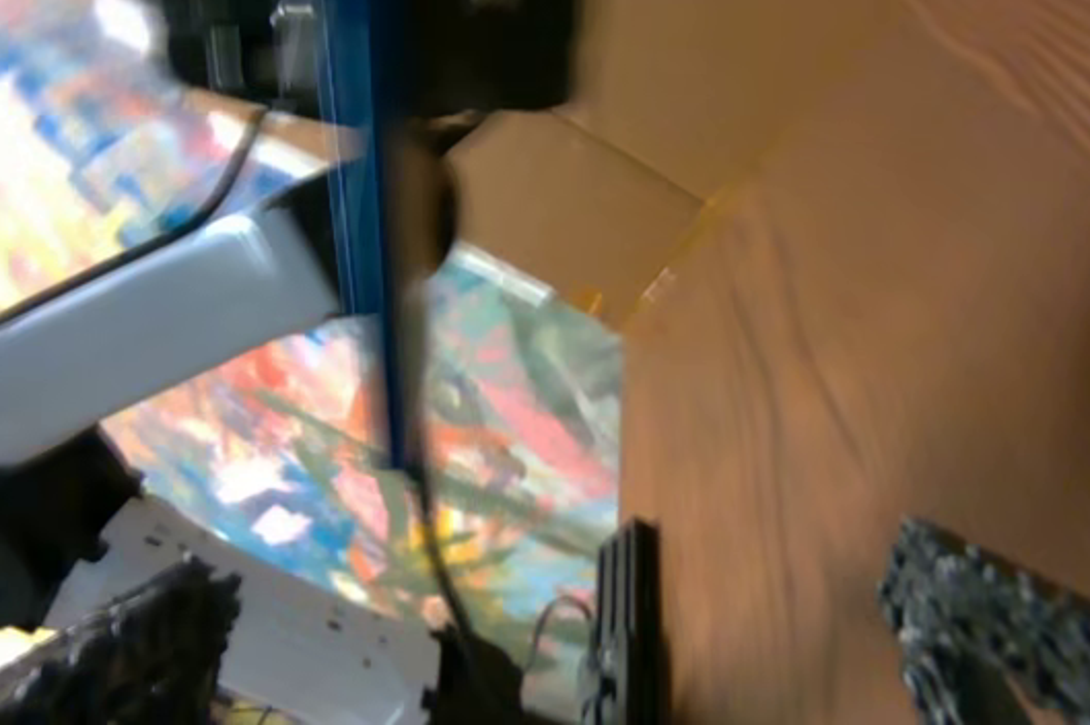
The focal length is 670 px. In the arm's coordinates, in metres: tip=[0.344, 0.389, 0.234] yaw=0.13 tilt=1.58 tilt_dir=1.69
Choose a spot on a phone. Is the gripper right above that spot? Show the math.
Phone: at (371, 252)
Where the gripper would land: below the image
Offset right in the image ≈ 0.020 m
Offset up in the image ≈ 0.039 m
Image right, in the arm's axes = (cos(yaw), sin(yaw)) = (cos(0.13), sin(0.13)) = (0.992, 0.130)
Image up, in the arm's axes = (-sin(yaw), cos(yaw)) = (-0.130, 0.992)
Move = offset right × image right + offset up × image up = 0.020 × (0.992, 0.130) + 0.039 × (-0.130, 0.992) = (0.015, 0.041) m
New position = tip + move = (0.344, 0.389) + (0.015, 0.041) = (0.359, 0.430) m
Length of the move = √(0.015² + 0.041²) = 0.044 m
Lined up (within 0.02 m)? 0.044 ≥ 0.02, so no
